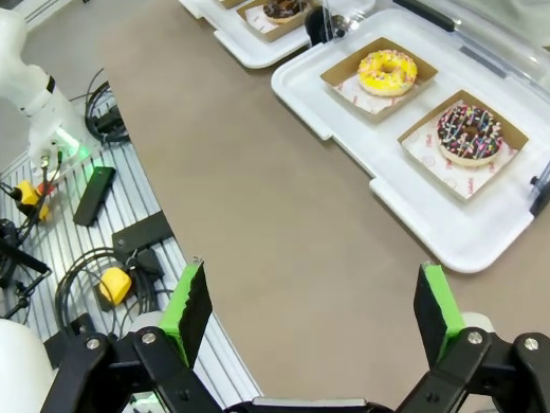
For a grab at the centre of this view, which way would the grab be too far relative to the yellow donut, left or right?
Options: left | right
left
With col = int(2 * x / width), which index would the yellow donut get, column 1 or column 0?
Options: column 0 | column 1
column 1
